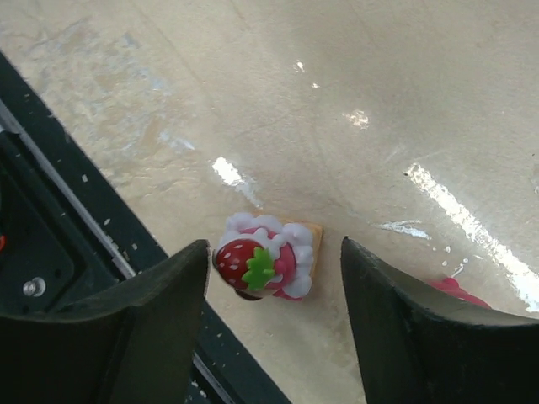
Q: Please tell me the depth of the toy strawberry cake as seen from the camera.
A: 13.5 centimetres.
